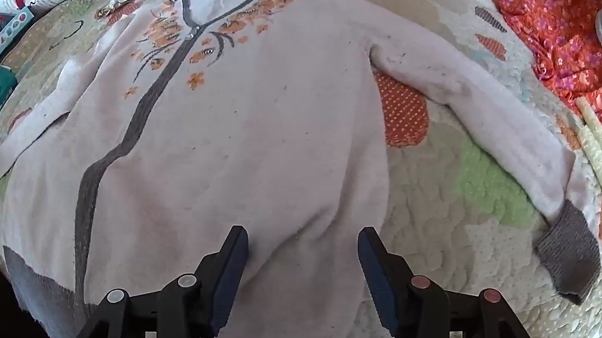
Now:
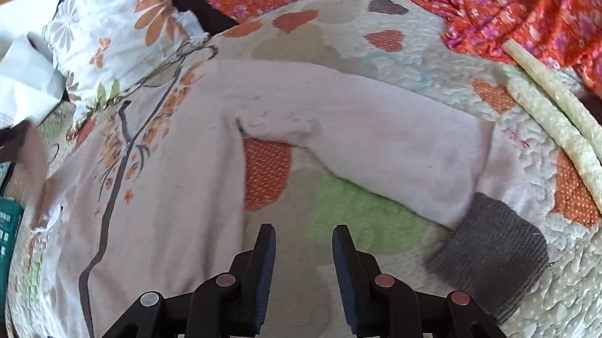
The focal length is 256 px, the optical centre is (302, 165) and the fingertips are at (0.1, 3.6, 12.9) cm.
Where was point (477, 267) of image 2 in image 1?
[565, 257]
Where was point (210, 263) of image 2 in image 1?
[352, 189]
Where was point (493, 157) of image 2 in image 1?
[574, 178]
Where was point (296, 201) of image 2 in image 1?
[440, 152]
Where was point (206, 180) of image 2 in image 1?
[344, 91]
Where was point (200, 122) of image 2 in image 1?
[317, 32]
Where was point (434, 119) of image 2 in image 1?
[535, 130]
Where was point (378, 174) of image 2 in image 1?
[511, 154]
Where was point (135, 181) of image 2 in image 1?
[208, 66]
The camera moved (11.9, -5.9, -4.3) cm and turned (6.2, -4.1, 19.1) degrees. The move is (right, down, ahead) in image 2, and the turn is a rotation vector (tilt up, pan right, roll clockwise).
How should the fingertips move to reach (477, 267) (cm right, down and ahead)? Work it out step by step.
Same point in image 1: (565, 257)
Lens distortion: too large to triangulate
Depth by eye ≈ 13.4 cm
Right of the camera ≈ 12.0 cm
Down from the camera ≈ 7.0 cm
From the fingertips = (right, down, depth) - fingertips = (12.0, 7.0, 13.4) - (0.1, 3.6, 12.9) = (11.9, 3.4, 0.5) cm
Between the fingers? no
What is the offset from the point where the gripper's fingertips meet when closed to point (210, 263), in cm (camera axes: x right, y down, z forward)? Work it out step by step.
Same point in image 1: (352, 189)
Lens distortion: large, but it mostly cancels out here
With the camera's turn undone = (352, 189) rotated by (-6.2, 4.1, -19.1) degrees = (382, 196)
Disparity in x = 382 - 210 = 172 px
Pixels from centre = 382 - 302 = 80 px
Depth = (focal length * move right - pixels from centre * move ahead) / disparity = (256 * 11.9 - 80 * (-4.3)) / 172 = (3046.4 - (-344)) / 172 = 3390.4 / 172 = 19.7 cm
Right of the camera ≈ -7.8 cm
Down from the camera ≈ 8.4 cm
From the fingertips = (right, down, depth) - fingertips = (-7.8, 8.4, 19.7) - (0.1, 3.6, 12.9) = (-7.9, 4.8, 6.8) cm
Between the fingers? no
